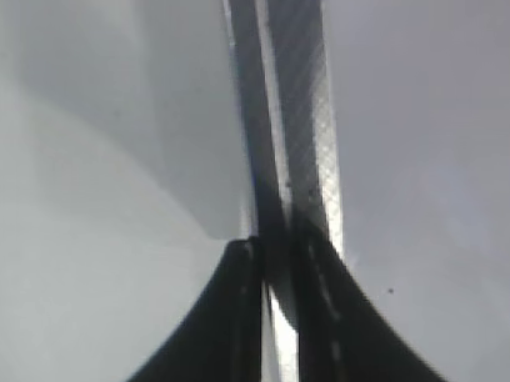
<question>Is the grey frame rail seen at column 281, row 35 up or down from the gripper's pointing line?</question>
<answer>up</answer>
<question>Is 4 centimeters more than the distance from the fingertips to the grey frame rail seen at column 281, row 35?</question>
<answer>nope</answer>
